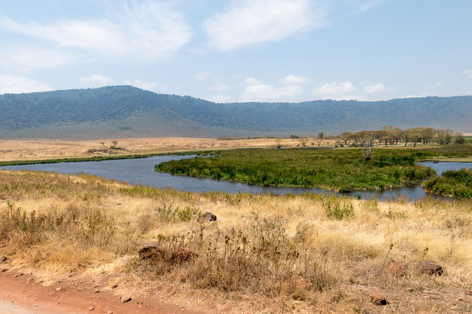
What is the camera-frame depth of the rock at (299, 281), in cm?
500.0
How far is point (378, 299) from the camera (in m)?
4.555
